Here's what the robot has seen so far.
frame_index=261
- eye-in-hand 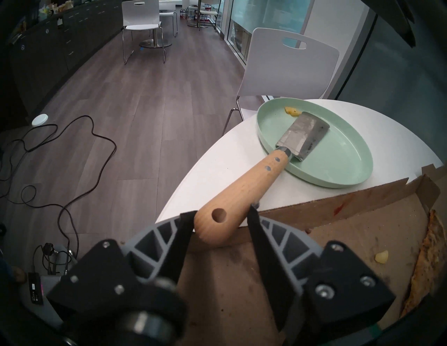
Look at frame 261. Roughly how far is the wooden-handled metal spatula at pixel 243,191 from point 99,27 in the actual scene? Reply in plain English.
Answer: About 147.6 in.
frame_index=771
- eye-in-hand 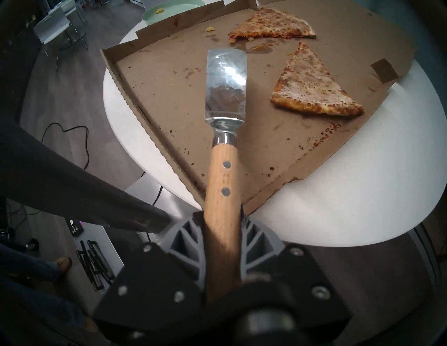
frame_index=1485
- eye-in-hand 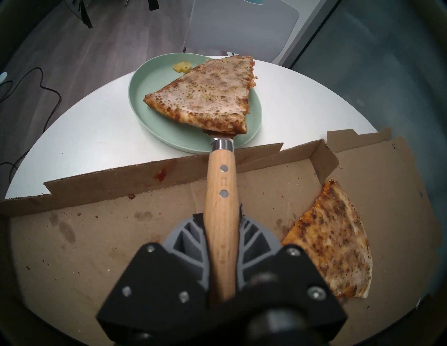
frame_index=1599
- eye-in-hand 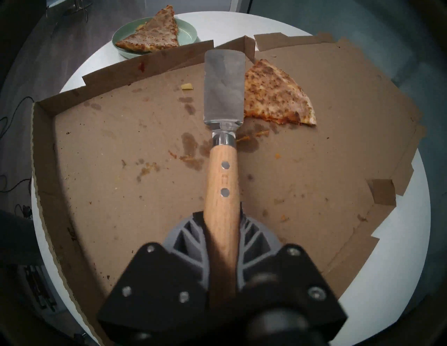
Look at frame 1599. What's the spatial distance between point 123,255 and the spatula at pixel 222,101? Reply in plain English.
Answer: approx 7.8 in
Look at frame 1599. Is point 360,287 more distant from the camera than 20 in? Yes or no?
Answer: no
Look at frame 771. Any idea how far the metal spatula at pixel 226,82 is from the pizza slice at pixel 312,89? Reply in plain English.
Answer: 5.9 in or so.
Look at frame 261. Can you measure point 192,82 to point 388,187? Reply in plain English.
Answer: About 82.7 in apart.
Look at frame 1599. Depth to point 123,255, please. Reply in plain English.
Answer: The depth is 6.9 in.
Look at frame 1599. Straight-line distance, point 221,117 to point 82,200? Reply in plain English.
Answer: ~7.8 in
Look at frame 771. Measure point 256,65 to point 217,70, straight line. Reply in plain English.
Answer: I get 5.8 in.
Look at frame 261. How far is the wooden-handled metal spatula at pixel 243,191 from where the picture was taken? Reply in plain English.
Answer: I'd estimate 5.1 in.
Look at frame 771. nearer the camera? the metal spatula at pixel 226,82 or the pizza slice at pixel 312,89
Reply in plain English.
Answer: The metal spatula is closest.
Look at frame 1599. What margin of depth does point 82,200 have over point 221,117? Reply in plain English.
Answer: It's 1.4 in farther away.
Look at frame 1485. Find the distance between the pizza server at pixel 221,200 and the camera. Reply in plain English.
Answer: The depth is 3.9 in.
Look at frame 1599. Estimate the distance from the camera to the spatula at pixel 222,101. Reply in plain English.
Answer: Around 6.5 in.
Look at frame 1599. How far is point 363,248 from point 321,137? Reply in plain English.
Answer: They're about 7.7 in apart.
